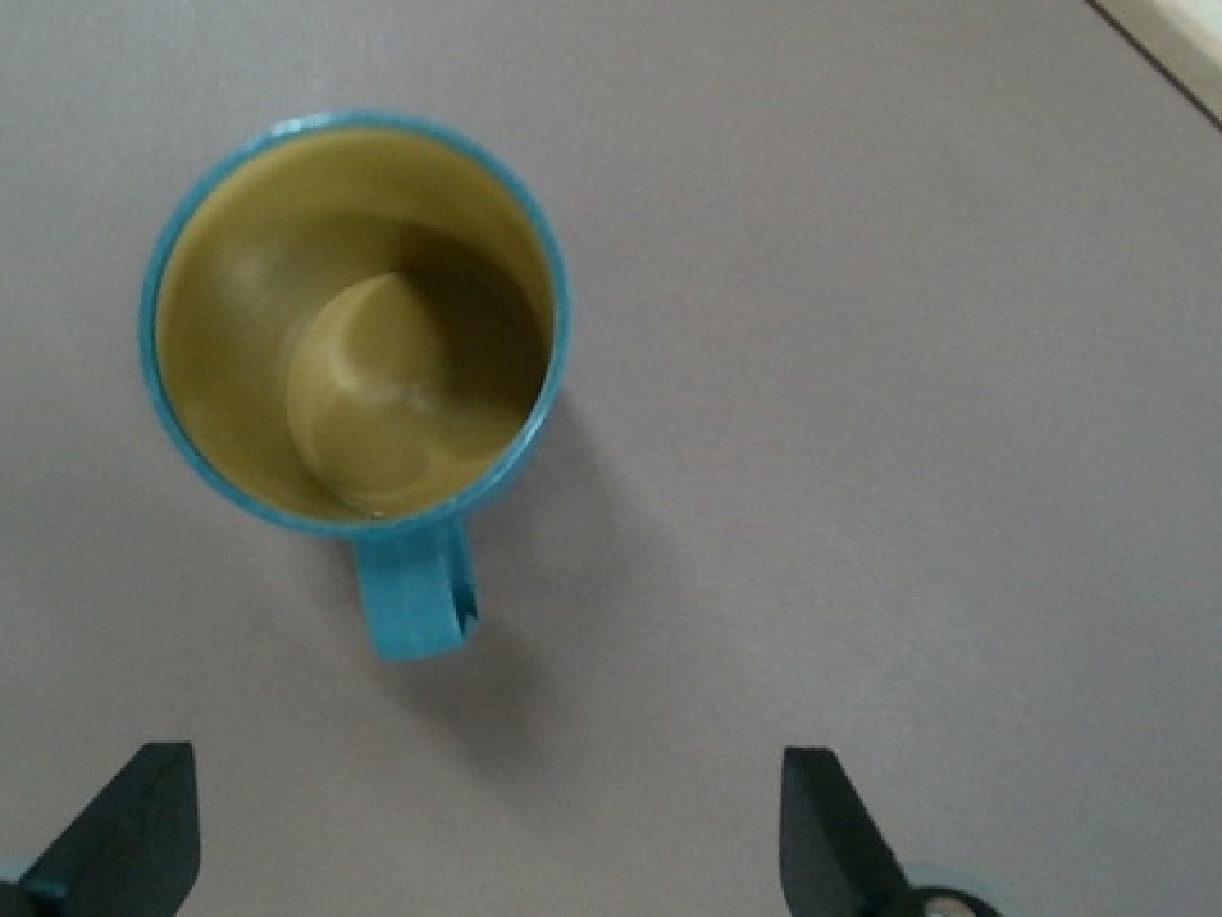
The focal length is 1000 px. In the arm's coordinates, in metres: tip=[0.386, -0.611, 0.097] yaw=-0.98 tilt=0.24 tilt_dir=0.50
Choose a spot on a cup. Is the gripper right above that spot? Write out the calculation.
Cup: pixel (354, 326)
Where the gripper would land: (506, 718)
Offset right in the image ≈ -0.042 m
Offset up in the image ≈ 0.109 m
Image right, in the arm's axes = (cos(yaw), sin(yaw)) = (cos(-0.98), sin(-0.98)) = (0.557, -0.830)
Image up, in the arm's axes = (-sin(yaw), cos(yaw)) = (0.830, 0.557)
Move = offset right · image right + offset up · image up = -0.042 · (0.557, -0.830) + 0.109 · (0.830, 0.557) = (0.067, 0.096) m
Goal = tip + move = (0.386, -0.611) + (0.067, 0.096) = (0.453, -0.515) m
Length of the move = √(0.067² + 0.096²) = 0.117 m
Lined up (within 0.02 m)? 0.117 ≥ 0.02, so no
